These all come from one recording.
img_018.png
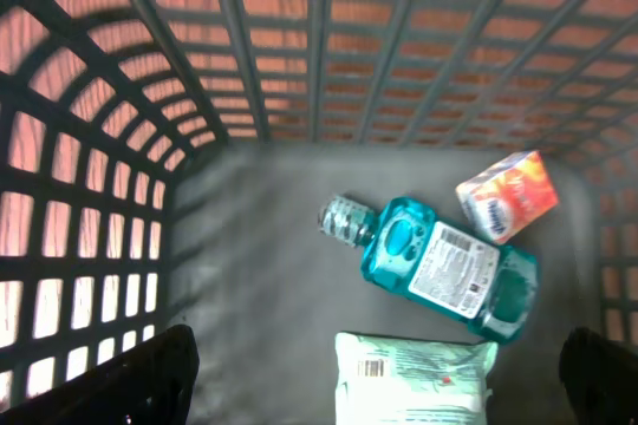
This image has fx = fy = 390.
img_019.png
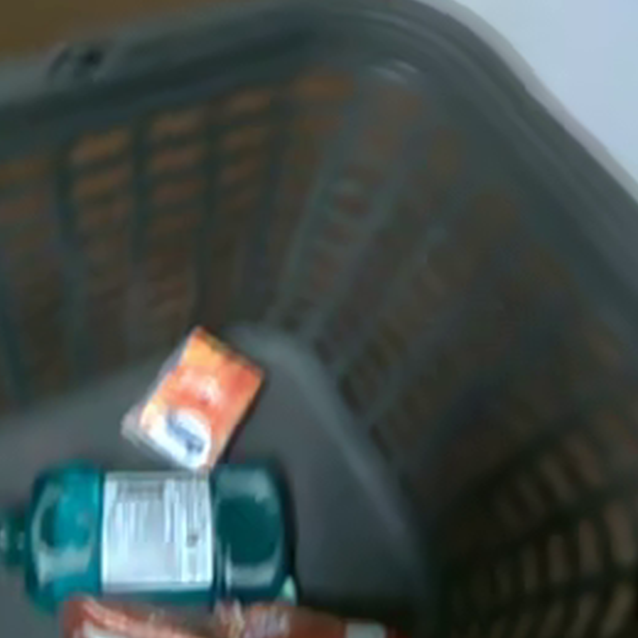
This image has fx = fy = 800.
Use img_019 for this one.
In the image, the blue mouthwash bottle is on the left.
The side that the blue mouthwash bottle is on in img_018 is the right.
